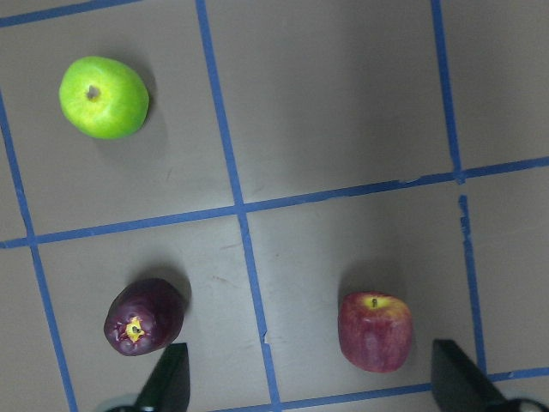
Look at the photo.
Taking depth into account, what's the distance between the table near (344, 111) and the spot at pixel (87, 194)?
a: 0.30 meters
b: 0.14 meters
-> a
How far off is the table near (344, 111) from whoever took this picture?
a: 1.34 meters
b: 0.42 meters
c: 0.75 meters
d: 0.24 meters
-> b
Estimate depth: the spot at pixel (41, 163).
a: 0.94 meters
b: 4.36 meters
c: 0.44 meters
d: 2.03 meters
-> c
